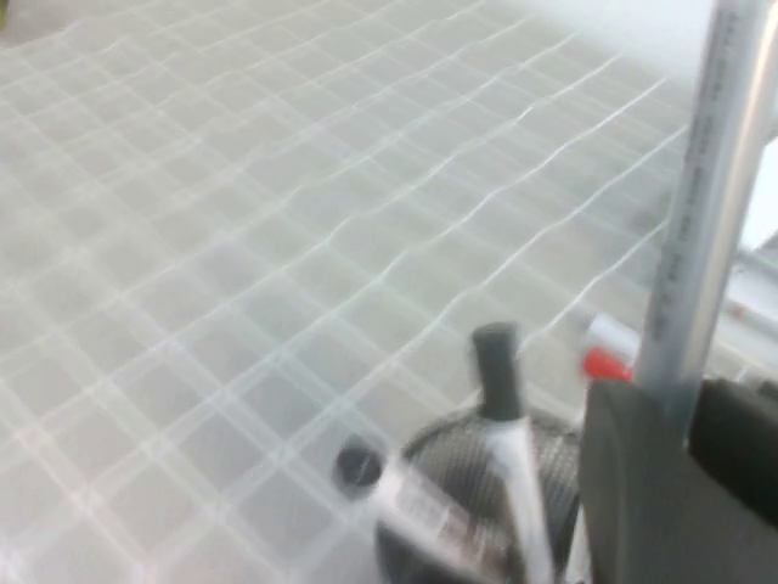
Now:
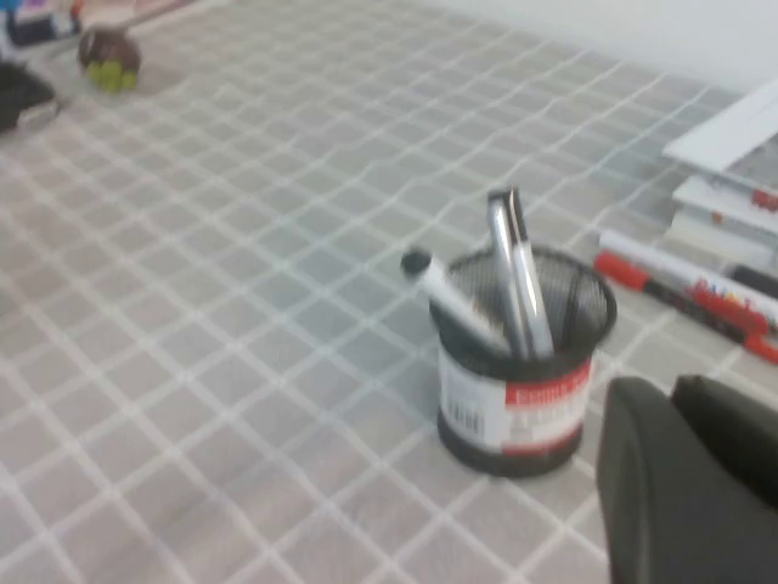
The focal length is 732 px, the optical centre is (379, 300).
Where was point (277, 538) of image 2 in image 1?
out of view
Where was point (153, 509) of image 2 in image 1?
out of view
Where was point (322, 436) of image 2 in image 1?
out of view
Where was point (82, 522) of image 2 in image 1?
out of view
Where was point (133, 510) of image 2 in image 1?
out of view
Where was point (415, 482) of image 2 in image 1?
out of view
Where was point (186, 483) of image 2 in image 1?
out of view
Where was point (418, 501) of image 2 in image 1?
out of view
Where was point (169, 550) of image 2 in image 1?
out of view
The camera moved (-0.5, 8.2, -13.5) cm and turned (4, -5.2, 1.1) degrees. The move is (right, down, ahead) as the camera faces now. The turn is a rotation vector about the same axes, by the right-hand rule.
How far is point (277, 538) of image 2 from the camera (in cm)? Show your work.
In image 1: out of view, so can't triangulate
Depth by eye ≈ 36.8 cm
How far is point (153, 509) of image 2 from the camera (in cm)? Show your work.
In image 1: out of view, so can't triangulate
Depth by eye ≈ 38.5 cm
